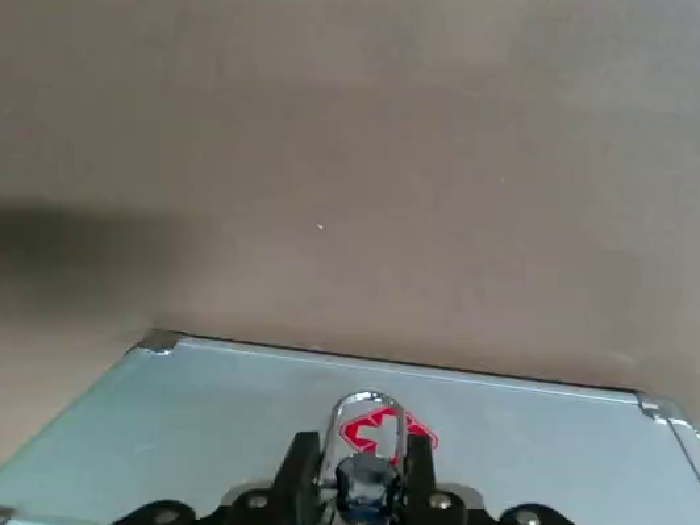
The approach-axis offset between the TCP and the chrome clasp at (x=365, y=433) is twenty-seven millimetres.
